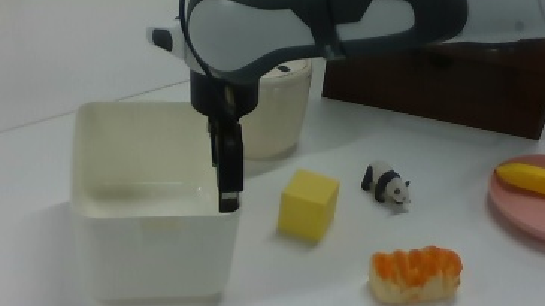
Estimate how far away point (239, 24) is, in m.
0.75
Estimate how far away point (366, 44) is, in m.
0.71
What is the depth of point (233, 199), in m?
0.99
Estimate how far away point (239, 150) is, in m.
0.94
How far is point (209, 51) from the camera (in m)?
0.78
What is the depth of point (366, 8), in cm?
69.5
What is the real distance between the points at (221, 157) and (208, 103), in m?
0.06
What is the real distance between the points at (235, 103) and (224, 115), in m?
0.02
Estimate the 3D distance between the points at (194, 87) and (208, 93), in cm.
2.0
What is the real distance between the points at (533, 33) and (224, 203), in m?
0.42
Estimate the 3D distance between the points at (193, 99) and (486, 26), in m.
0.38
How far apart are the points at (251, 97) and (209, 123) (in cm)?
7.7
